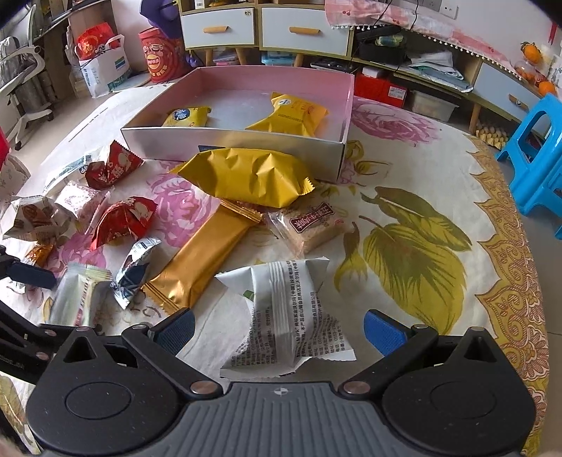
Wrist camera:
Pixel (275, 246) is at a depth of 205 mm.
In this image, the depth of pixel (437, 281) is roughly 189 mm.
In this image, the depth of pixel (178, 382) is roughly 54 mm.
